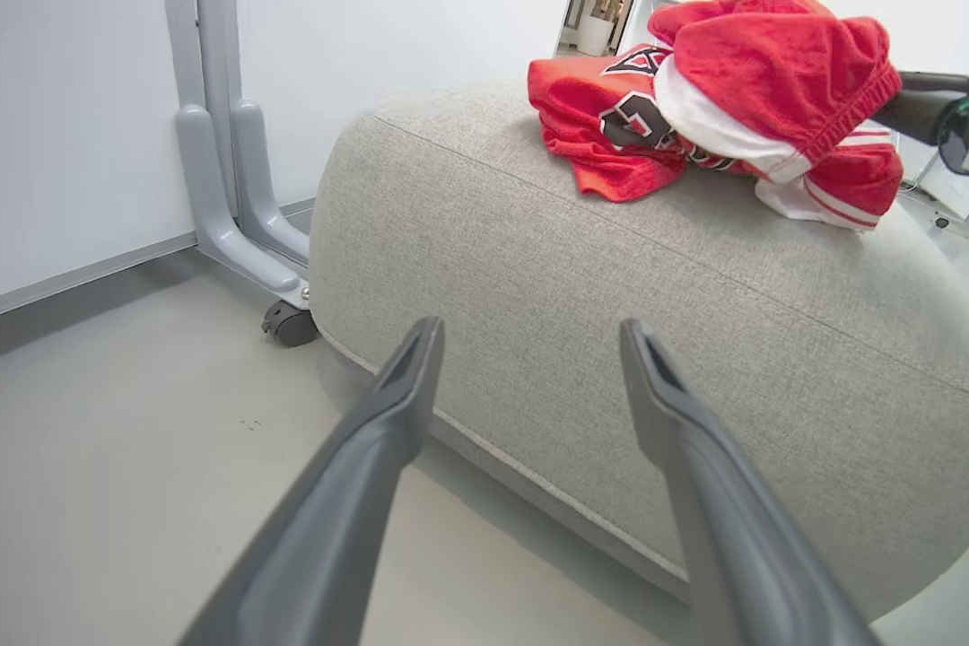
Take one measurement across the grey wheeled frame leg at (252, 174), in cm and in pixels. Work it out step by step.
Actual span ~ 18.1 cm
Opposite edges: (231, 114), (282, 254)
Span in the image = sqrt((282 - 231)**2 + (254 - 114)**2) = 149 px
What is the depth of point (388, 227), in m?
0.331
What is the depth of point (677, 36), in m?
0.247
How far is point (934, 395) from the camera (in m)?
0.232
